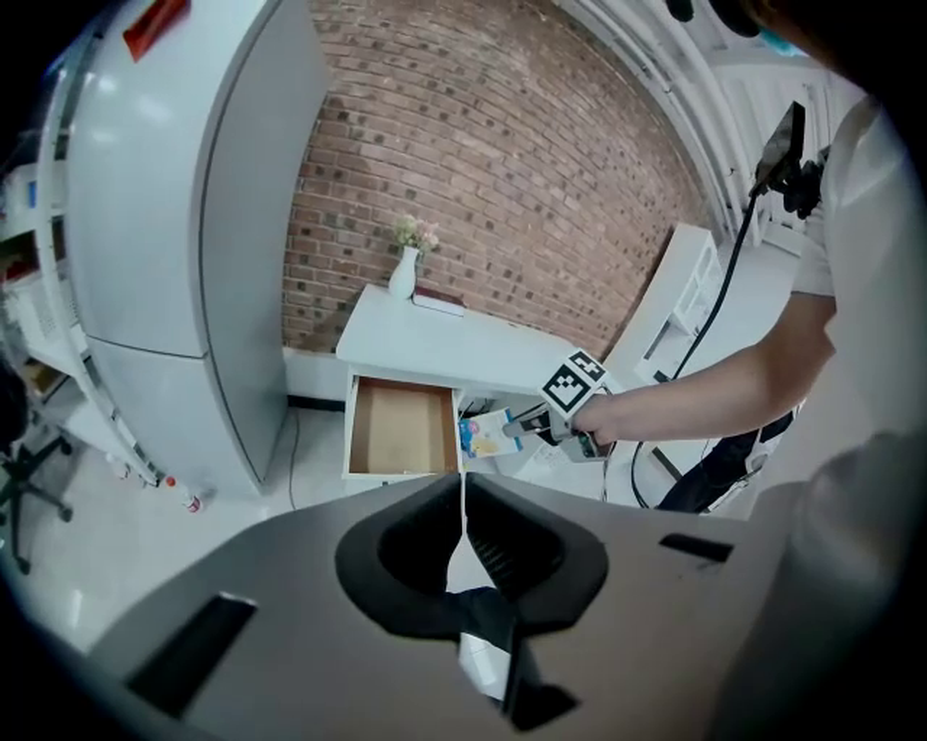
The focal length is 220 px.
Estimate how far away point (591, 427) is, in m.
0.29
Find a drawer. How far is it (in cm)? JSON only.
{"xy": [400, 429], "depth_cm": 65.8}
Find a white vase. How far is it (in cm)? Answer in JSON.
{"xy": [403, 277], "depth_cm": 85.4}
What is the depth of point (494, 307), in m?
1.23
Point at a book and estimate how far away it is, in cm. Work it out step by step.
Pixel: (429, 300)
Edges: (414, 295), (464, 307)
Size in the image = √((464 − 414)² + (307 − 295)²) = 51 px
True size ≈ 22.6 cm
Distance = focal length × true size ÷ size in the image = 220 × 22.6 ÷ 51 = 97.5 cm
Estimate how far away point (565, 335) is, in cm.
156.7
